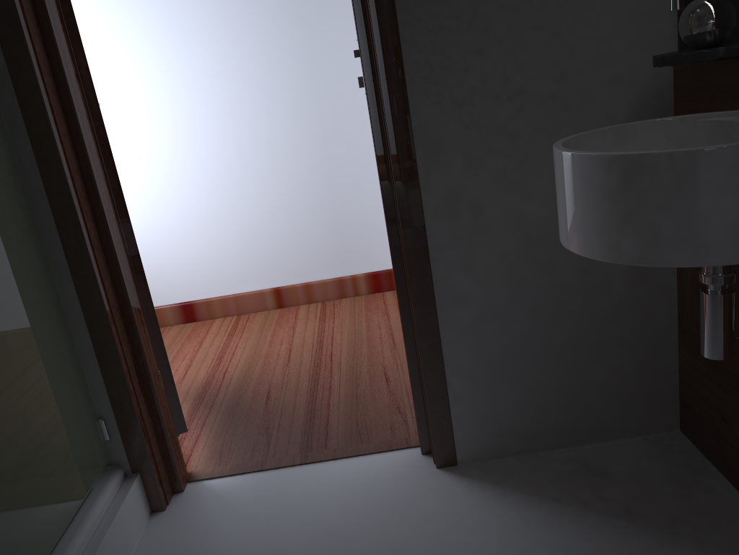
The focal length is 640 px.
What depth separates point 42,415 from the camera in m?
1.40

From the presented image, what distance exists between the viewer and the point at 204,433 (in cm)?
212

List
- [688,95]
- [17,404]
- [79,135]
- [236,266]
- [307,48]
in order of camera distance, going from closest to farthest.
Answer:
[17,404], [688,95], [79,135], [307,48], [236,266]

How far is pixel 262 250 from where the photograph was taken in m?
3.18

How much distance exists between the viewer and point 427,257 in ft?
5.13

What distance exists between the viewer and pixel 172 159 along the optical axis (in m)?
3.04

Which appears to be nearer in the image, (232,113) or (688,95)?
(688,95)

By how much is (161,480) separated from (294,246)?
1.60m

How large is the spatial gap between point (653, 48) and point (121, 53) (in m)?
2.34

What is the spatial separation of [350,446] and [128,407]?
639 mm

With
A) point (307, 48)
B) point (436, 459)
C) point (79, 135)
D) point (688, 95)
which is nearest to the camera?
point (688, 95)

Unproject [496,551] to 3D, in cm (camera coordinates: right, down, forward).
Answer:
(28, 60, 141)

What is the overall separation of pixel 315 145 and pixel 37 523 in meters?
2.10

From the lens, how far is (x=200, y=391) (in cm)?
244

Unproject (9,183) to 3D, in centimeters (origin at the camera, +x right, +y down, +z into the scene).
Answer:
(-80, -21, 142)

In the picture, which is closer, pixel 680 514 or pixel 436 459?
pixel 680 514

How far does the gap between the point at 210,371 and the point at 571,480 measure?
154cm

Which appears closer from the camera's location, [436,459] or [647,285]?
[647,285]

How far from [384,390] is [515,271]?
0.81 meters

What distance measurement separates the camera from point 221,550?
156cm

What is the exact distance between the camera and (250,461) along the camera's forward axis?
75.3 inches

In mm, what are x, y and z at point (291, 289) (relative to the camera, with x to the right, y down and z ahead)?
(-389, 60, 3212)

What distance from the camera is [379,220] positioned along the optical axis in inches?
124
